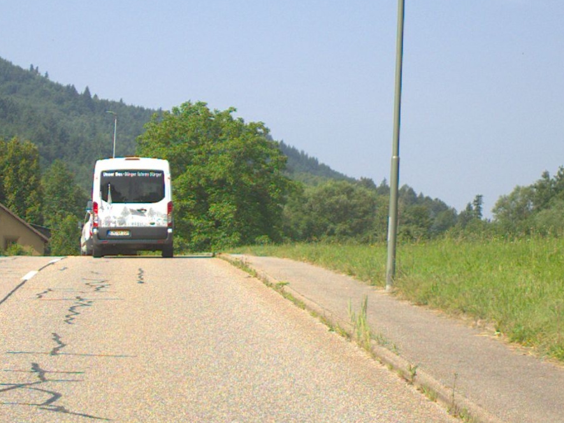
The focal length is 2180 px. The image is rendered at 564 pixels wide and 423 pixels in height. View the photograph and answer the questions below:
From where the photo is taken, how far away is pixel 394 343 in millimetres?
19623

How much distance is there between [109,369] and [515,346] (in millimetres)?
4223

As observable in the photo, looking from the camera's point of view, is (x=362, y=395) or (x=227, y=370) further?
(x=227, y=370)

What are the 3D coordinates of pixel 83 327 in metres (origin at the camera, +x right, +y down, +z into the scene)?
(-2.05, 1.19, 22.49)

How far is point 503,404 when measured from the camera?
14.4 meters

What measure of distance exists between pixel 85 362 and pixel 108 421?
4492 millimetres

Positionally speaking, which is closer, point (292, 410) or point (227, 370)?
point (292, 410)

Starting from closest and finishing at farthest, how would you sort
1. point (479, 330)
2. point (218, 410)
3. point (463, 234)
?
1. point (218, 410)
2. point (479, 330)
3. point (463, 234)

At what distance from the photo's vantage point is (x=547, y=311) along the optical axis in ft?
70.4

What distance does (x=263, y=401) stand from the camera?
1535cm

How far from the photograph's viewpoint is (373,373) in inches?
688

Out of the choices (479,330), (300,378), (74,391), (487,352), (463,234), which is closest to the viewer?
(74,391)

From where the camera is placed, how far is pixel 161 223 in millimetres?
52649

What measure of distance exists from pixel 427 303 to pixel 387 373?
918cm

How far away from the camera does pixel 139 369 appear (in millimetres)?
17645

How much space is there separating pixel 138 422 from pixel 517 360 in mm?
5405

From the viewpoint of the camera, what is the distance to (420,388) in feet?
53.4

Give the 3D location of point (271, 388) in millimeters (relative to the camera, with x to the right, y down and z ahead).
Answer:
(-75, 1297, 16156)

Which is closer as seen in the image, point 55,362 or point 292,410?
point 292,410

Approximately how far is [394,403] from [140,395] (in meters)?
1.79

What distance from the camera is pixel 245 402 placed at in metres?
15.0

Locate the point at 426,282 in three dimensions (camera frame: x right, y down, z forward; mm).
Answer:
(1865, 911, 28352)

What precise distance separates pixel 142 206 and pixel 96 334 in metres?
31.4
